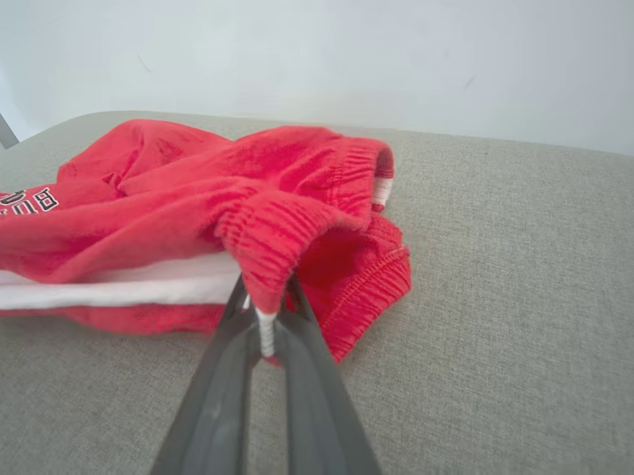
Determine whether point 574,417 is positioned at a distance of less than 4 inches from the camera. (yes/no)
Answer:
No.
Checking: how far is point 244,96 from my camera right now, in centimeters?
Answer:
53.3 centimeters.
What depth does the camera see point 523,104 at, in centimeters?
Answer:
41.5 centimeters.
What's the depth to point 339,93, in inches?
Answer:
18.9 inches.
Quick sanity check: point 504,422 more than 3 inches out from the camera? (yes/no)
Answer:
Yes.
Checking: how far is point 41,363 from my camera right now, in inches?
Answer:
5.5 inches.
